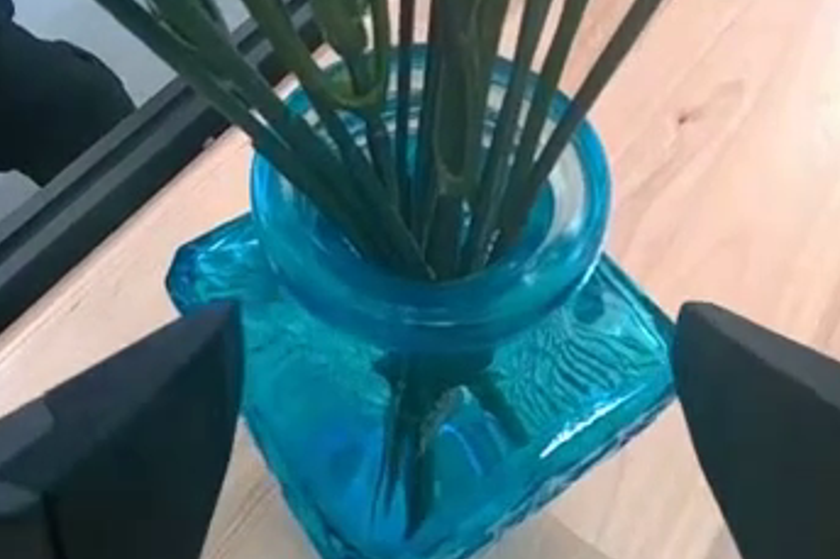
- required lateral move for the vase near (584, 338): right
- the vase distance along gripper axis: 2.1 centimeters
